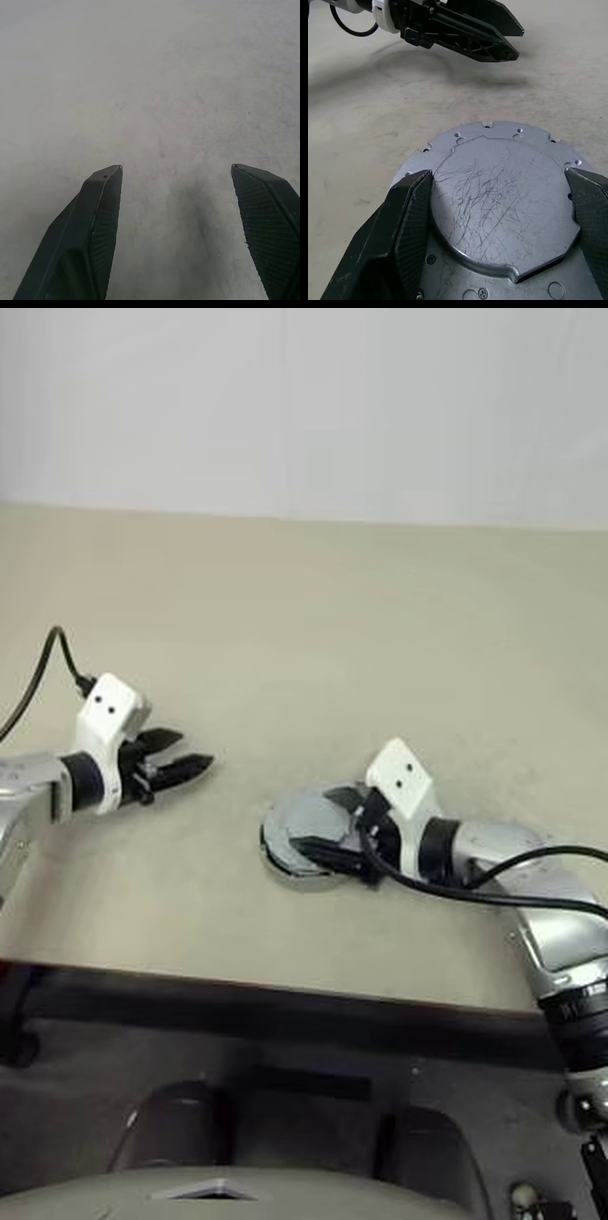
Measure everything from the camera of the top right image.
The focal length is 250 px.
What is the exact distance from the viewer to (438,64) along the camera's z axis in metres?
0.260

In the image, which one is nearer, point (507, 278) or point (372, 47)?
point (507, 278)

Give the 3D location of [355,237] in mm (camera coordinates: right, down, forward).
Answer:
(-27, 23, 66)

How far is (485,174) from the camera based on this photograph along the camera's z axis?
105 mm

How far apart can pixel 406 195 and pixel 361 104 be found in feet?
0.586

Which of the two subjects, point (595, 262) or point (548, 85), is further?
point (548, 85)

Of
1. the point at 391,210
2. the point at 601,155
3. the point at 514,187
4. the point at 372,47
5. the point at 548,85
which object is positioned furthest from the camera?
the point at 372,47

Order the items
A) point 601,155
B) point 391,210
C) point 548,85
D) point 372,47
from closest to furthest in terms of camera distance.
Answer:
point 391,210, point 601,155, point 548,85, point 372,47

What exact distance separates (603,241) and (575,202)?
22 mm

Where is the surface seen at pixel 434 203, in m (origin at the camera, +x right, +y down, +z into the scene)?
(-0.009, 0.021, 0.097)

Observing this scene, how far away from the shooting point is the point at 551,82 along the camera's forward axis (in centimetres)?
21.3

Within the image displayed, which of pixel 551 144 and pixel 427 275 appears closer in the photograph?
pixel 427 275

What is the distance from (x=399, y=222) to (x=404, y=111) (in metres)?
0.160

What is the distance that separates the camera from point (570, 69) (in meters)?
0.222

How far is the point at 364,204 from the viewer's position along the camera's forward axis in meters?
0.154

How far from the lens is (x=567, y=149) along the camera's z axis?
0.116m

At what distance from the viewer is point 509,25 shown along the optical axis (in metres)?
0.215

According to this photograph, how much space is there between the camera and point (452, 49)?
0.195m

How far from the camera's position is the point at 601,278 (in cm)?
7.1

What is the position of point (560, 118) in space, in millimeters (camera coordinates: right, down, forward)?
(77, -24, 180)

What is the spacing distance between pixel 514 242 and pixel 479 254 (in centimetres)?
1.2

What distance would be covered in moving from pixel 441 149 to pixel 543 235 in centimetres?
6.0

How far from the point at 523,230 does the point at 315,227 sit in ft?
0.405
